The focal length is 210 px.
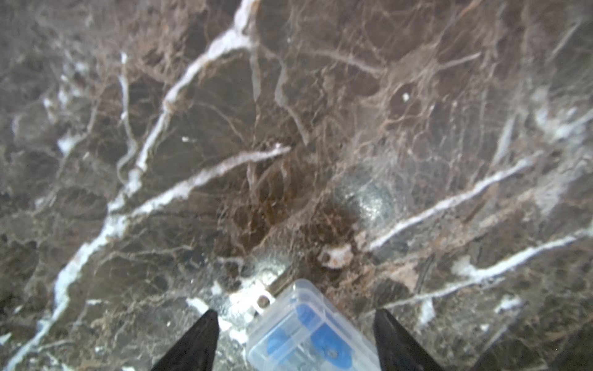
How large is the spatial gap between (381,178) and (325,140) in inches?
1.23

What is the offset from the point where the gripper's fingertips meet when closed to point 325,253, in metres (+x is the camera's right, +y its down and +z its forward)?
(0.015, -0.019, 0.009)

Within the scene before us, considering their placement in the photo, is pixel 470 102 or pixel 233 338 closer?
pixel 470 102

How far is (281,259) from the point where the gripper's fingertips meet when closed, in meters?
0.02

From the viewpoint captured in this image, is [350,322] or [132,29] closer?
[132,29]

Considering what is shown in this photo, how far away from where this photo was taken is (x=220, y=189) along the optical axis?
0.10 meters

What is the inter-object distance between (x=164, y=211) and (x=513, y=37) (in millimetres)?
169

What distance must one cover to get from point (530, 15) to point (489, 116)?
3.8cm

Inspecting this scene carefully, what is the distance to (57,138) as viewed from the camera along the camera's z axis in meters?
0.10

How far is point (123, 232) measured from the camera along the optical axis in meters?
0.10

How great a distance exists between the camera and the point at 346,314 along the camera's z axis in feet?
0.36

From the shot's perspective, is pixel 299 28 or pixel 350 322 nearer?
pixel 299 28

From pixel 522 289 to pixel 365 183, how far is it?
0.10 meters

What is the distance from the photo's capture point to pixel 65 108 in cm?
9.3

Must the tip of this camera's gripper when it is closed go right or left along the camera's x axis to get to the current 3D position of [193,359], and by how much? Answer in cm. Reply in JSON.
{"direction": "left", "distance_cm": 3.5}

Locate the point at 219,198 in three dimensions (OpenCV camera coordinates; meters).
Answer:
(-0.036, 0.005, 0.100)

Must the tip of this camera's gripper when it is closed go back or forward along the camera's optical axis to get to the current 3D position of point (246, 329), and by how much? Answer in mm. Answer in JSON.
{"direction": "forward", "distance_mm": 18}

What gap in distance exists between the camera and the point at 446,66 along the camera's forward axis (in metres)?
0.09

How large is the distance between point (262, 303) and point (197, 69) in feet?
0.36

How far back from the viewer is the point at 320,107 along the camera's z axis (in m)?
0.09

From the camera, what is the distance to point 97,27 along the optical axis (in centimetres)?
8.7

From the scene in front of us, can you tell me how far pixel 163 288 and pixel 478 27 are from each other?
0.18 meters

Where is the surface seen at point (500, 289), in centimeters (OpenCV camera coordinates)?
(10.6, 5.0, 10.7)

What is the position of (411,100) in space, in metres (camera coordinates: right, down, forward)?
(0.051, -0.035, 0.091)

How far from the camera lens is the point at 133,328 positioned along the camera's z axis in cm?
11.4
